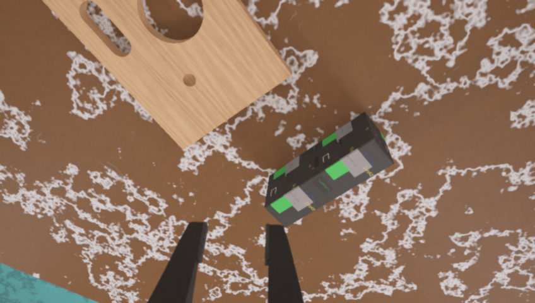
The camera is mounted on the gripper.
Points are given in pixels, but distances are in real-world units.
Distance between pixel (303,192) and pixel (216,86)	10.6 centimetres
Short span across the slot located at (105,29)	1.7 centimetres
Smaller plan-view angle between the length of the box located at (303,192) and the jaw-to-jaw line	42 degrees
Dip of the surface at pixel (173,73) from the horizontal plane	0 degrees
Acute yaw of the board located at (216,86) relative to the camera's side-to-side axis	53 degrees
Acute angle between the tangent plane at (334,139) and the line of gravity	0 degrees
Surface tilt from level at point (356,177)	0 degrees
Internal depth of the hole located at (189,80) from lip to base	0.4 centimetres
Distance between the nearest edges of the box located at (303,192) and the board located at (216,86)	6.2 centimetres
